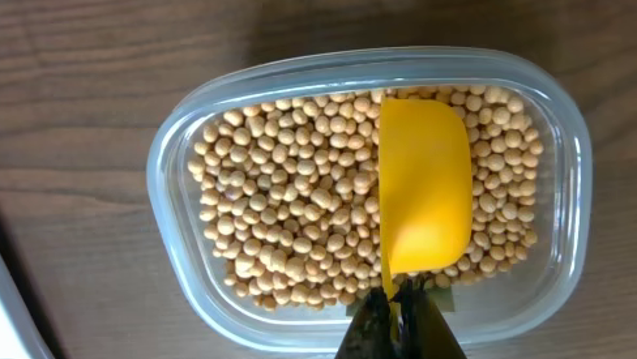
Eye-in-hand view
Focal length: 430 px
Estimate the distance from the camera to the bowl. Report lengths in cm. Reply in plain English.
Roughly 17.8 cm.
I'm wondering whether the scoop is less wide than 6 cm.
yes
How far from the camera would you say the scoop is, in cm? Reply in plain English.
Estimated at 13.9 cm.
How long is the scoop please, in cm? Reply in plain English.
close to 5.6 cm
